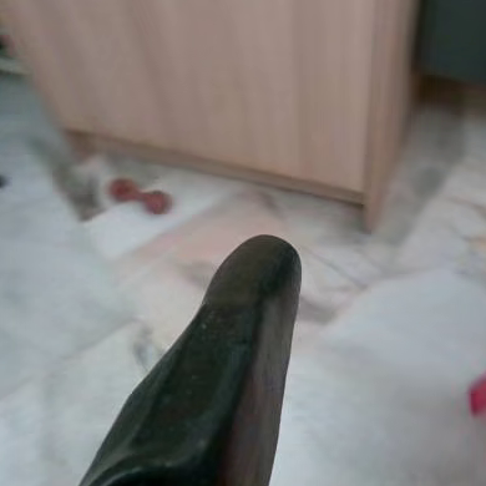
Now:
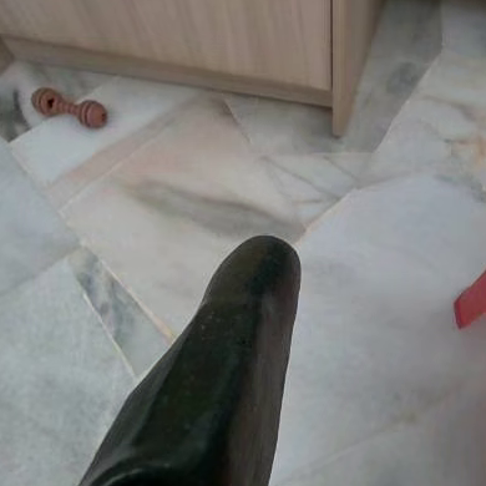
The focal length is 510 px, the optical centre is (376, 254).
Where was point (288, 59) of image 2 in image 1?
[330, 166]
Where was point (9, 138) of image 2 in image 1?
[84, 220]
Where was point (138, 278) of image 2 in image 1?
hidden
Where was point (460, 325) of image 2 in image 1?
[473, 412]
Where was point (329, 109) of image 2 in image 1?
[362, 205]
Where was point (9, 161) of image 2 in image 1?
[82, 239]
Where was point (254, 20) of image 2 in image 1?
[305, 134]
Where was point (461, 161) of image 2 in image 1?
[478, 258]
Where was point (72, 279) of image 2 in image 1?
[127, 348]
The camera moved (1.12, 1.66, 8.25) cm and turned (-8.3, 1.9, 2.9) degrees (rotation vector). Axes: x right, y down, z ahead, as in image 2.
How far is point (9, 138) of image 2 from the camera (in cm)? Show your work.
In image 1: (84, 220)
Lens distortion: small
Without the rotation = (84, 220) rotated by (8.3, -1.9, -2.9) degrees = (52, 159)
Parallax in x = 52 − 9 = 43 px
Pixels from centre = 52 − 376 = -324 px
Depth = (focal length × move right − pixels from centre × move ahead) / parallax = (510 × 1.12 − (-324) × 8.25) / 43 = (571.2 − (-2673)) / 43 = 3244.2 / 43 = 75.4 cm
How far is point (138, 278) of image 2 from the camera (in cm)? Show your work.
In image 1: hidden, so can't triangulate
Estimated depth ≈ 65.7 cm
